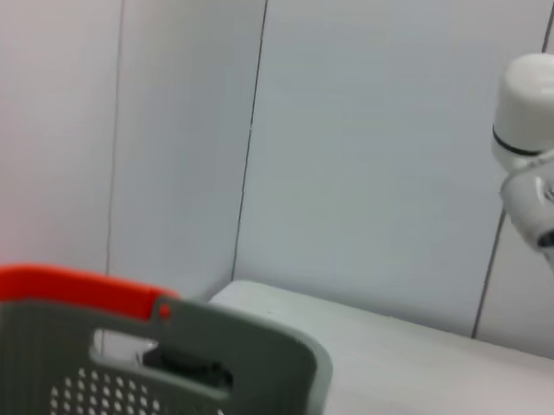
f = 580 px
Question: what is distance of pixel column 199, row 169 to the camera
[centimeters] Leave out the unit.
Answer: 75.0

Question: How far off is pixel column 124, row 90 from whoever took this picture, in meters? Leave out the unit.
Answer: 0.545

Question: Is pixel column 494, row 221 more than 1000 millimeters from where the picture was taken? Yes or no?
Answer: No

